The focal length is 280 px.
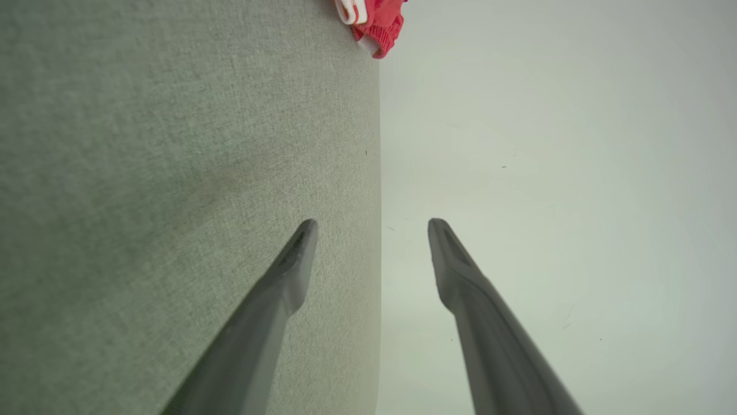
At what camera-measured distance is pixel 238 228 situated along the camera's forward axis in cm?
13.6

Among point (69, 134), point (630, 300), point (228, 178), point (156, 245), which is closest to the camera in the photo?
point (69, 134)

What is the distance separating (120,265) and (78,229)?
0.67 inches

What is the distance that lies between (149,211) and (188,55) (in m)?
0.056

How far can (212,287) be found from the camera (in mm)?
123

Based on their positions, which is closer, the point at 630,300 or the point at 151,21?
the point at 151,21

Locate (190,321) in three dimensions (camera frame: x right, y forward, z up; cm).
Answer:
(-7.2, 11.4, -5.1)

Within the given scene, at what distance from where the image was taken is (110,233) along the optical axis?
82 mm

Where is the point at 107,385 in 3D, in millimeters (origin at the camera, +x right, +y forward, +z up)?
(-81, 83, -59)

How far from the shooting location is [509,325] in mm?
61

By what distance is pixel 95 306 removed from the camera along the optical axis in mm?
79

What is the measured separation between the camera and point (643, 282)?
481mm

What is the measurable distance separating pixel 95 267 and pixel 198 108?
0.062m

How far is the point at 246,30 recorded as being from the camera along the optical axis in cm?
12.4

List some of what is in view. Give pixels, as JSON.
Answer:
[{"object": "garment", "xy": [377, 23]}]

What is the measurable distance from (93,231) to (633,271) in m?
0.711

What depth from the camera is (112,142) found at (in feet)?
0.256

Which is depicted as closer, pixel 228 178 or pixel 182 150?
pixel 182 150
